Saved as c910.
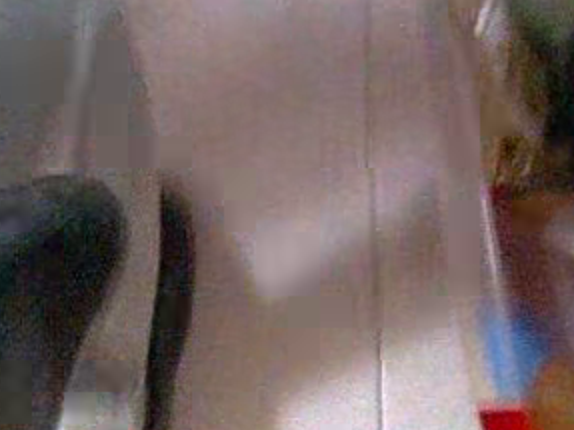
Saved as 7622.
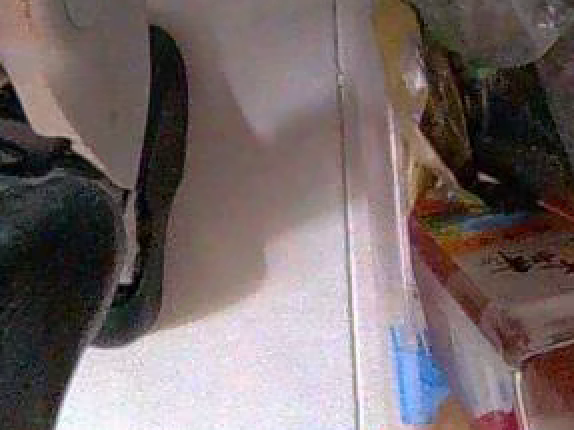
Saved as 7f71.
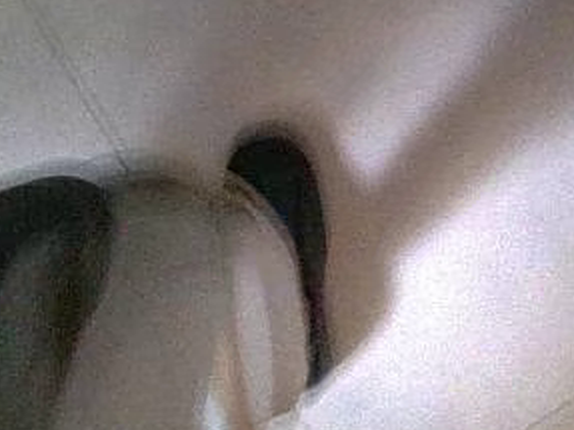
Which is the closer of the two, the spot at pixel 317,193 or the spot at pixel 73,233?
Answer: It's the spot at pixel 73,233.
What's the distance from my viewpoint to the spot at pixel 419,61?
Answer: Estimated at 0.617m.
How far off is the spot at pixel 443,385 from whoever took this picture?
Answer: Roughly 0.664m from the viewpoint.
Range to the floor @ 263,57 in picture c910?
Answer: Maybe 0.563m.
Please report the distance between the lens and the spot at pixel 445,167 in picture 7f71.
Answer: Around 0.632m.
